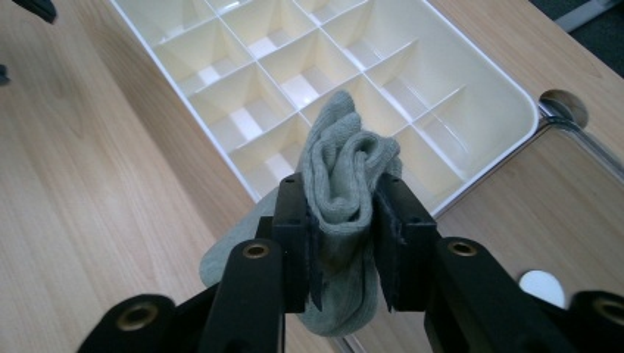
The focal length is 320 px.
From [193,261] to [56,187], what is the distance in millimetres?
132

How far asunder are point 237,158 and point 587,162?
0.315m

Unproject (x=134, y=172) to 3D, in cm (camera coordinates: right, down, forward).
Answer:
(-14.9, -0.3, 26.9)

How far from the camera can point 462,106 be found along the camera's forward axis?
0.274 meters

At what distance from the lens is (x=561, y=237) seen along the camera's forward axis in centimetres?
26.7

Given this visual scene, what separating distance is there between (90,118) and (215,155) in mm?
120

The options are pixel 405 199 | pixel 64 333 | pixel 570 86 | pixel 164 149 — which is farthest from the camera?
pixel 570 86

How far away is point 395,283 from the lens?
2.91 inches

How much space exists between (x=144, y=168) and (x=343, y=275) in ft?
0.776

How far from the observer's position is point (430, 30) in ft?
0.850

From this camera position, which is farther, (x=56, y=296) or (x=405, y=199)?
(x=56, y=296)

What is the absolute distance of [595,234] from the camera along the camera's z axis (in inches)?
10.60

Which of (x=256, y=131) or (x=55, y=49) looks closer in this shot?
(x=256, y=131)

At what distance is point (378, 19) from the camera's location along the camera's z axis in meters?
0.298

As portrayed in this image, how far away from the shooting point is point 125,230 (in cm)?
25.2

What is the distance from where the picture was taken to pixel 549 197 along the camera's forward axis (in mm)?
279

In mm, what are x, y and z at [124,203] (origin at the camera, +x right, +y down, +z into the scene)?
(-152, 22, 259)

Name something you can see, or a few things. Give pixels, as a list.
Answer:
- folded grey-green sock (346, 172)
